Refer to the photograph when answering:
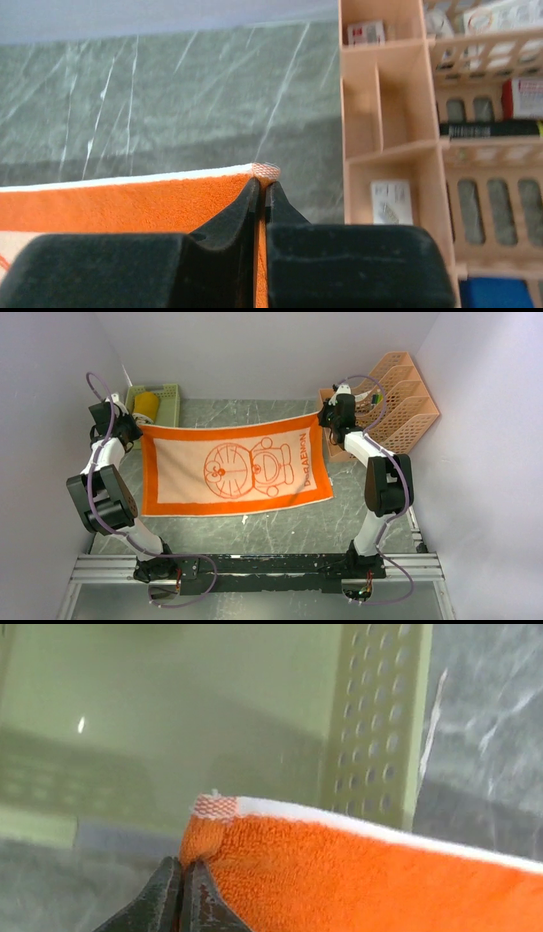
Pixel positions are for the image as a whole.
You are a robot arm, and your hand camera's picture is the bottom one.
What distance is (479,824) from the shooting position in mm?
347

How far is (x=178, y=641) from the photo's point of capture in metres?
0.290

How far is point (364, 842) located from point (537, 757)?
0.246 metres

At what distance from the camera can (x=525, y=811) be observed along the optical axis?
0.361m

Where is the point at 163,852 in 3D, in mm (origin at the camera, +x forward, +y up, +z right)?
(197, -31, -44)

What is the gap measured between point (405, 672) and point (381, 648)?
0.032 m

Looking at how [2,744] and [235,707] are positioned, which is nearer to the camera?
[2,744]

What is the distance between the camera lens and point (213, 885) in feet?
0.386

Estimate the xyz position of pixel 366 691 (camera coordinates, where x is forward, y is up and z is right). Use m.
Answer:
(0.284, 0.047, 0.051)

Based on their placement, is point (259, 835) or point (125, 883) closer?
point (259, 835)

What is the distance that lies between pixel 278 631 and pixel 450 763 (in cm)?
14.3

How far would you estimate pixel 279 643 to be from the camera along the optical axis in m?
0.311

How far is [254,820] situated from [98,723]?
15.5cm

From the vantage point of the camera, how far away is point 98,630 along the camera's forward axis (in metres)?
0.273

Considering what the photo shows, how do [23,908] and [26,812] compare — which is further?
[23,908]

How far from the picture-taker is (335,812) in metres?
0.287

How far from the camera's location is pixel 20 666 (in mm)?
256
